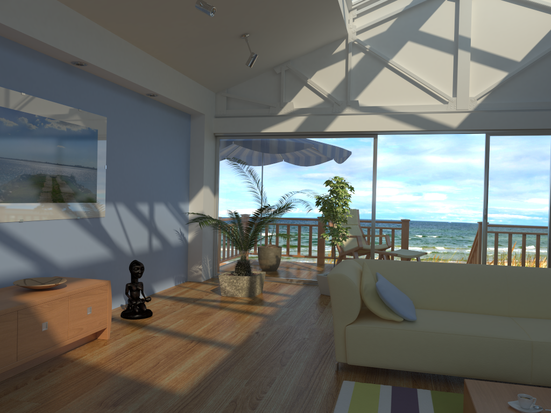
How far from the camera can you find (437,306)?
3502 mm

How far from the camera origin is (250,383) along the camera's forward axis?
289 centimetres

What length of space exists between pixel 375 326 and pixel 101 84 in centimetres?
324

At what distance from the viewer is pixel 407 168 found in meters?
12.3

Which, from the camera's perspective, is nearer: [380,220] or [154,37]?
[154,37]

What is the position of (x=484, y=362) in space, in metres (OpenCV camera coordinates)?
(1.24, 0.93, 2.83)

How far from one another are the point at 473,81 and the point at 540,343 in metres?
3.90

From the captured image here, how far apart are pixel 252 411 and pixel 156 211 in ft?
11.0

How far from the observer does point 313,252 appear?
6326mm

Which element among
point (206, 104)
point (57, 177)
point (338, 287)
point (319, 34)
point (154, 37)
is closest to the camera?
point (338, 287)

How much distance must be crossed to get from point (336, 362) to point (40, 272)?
7.74 feet

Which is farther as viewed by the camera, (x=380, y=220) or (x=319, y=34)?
(x=380, y=220)

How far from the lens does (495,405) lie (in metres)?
2.16

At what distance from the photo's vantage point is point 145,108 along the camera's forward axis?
5.16 m

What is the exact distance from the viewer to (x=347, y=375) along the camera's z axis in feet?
10.0

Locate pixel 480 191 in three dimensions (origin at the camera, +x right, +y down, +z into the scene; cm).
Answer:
(508, -38, 1181)

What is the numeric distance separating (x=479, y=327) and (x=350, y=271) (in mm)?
868

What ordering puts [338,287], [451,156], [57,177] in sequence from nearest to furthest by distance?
[338,287] < [57,177] < [451,156]

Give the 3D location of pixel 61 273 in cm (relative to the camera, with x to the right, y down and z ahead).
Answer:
(-177, 56, 394)

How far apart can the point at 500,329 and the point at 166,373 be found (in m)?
2.09

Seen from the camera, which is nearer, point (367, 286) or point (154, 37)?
point (367, 286)

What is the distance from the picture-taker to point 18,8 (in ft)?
10.4

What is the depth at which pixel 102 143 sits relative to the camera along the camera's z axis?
4428mm
